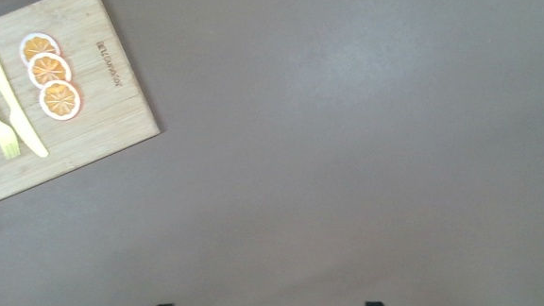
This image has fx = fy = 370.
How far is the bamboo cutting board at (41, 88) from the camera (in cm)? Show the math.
Real span: about 23.5 cm
Edge pixels: (10, 13), (75, 168)
Span in pixels = sqrt((75 - 10)^2 + (168 - 13)^2) = 168 px
Distance from the camera = focal length * real span / span in pixels = 370 * 23.5 / 168 = 51.8 cm
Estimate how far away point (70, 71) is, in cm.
53.1
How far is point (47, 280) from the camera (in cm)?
58.6
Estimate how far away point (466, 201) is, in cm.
60.8
